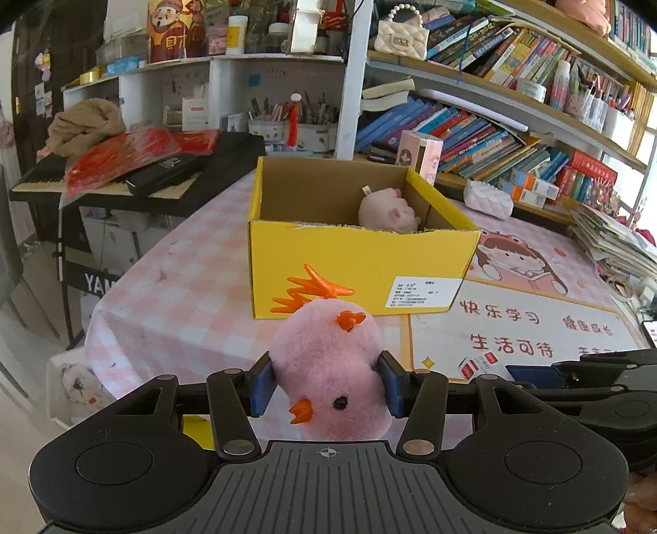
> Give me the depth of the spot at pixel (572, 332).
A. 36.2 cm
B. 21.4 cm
A
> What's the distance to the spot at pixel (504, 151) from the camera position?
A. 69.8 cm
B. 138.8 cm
A
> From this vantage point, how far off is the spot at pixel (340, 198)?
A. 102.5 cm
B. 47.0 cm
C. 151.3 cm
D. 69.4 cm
B
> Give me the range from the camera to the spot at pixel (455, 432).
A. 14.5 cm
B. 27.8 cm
B
